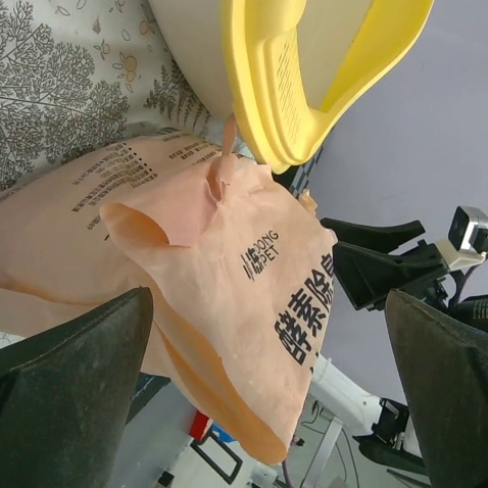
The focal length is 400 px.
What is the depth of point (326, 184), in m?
0.84
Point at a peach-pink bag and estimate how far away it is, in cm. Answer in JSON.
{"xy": [184, 220], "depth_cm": 14.9}
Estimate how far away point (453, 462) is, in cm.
9.4
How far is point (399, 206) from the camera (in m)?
0.81
